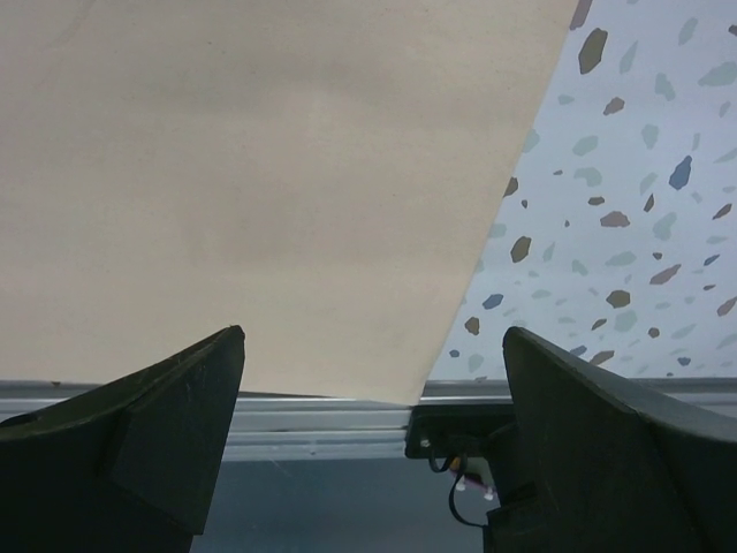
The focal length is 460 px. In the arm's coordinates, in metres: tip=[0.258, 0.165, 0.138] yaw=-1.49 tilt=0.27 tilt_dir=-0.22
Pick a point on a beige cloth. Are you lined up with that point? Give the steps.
Beige cloth: pixel (285, 169)
Going straight down, the gripper lands at: (356, 181)
Gap right in the image ≈ -0.039 m
Gap up in the image ≈ 0.008 m
Image right, in the arm's axes = (cos(yaw), sin(yaw)) = (cos(-1.49), sin(-1.49)) = (0.081, -0.997)
Image up, in the arm's axes = (-sin(yaw), cos(yaw)) = (0.997, 0.081)
Move = gap right · image right + gap up · image up = -0.039 · (0.081, -0.997) + 0.008 · (0.997, 0.081) = (0.005, 0.040) m
Goal = tip + move = (0.258, 0.165) + (0.005, 0.040) = (0.263, 0.205) m
Length of the move = √(0.005² + 0.040²) = 0.040 m
Lined up (within 0.02 m)? 0.040 ≥ 0.02, so no
